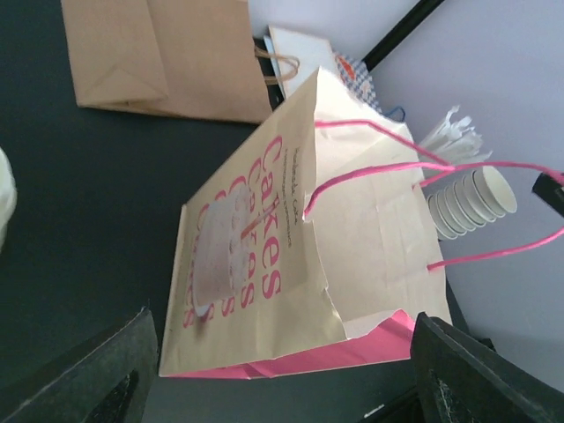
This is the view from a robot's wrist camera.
### So is the point at (82,201) further from the camera than 80 centimeters, would you say? (yes/no)
no

### So is the point at (330,332) further from the camera than 9 centimeters, would you say? (yes/no)
yes

### So is the point at (303,198) further from the camera than 10 centimeters, would you say? (yes/no)
yes

### So is the point at (85,147) further from the camera than 30 centimeters, would you say? (yes/no)
yes

### So is the point at (275,321) further from the camera than 40 centimeters, would you say? (yes/no)
no

### So is the point at (198,218) further from the camera than 98 centimeters, would you say? (yes/no)
no

### Tell me the distance from the viewpoint to the point at (338,397). Report lengths in centimetres.
47 centimeters

